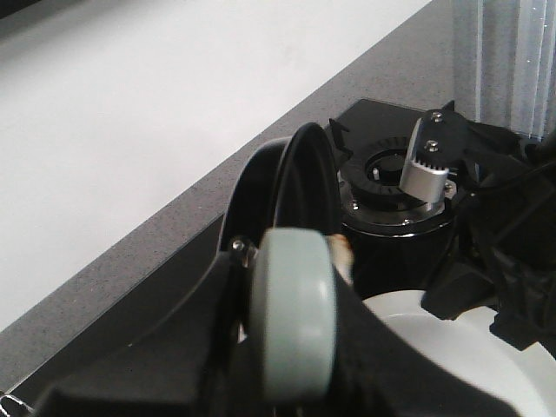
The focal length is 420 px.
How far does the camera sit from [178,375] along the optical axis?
0.202 ft

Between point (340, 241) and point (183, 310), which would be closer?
point (183, 310)

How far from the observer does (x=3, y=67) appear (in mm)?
439

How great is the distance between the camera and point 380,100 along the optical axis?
716 mm

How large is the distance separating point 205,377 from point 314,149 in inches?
7.51

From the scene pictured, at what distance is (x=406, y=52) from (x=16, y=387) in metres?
0.799

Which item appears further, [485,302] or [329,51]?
[329,51]

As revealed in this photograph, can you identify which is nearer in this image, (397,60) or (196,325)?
(196,325)

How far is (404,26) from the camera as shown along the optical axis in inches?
35.94

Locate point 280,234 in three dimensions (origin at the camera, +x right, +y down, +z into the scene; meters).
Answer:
(0.000, 0.010, 0.097)

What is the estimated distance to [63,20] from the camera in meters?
0.462

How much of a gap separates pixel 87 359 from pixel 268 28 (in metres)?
0.512

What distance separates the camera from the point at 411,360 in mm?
72

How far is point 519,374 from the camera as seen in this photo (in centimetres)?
33.1

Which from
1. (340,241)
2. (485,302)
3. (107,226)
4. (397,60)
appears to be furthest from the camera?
(397,60)

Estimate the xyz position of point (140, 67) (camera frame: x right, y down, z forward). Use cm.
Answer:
(-17.4, -15.3, 53.9)

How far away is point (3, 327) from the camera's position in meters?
0.535

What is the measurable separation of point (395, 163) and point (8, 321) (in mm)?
519

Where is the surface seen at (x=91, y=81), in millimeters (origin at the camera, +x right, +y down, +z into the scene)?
(-220, -127, 504)

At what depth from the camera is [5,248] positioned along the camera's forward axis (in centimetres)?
50.2

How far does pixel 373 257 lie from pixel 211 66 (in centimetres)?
35.1

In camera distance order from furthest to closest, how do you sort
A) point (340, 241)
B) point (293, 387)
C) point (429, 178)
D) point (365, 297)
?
1. point (365, 297)
2. point (429, 178)
3. point (340, 241)
4. point (293, 387)

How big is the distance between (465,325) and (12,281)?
50.6cm
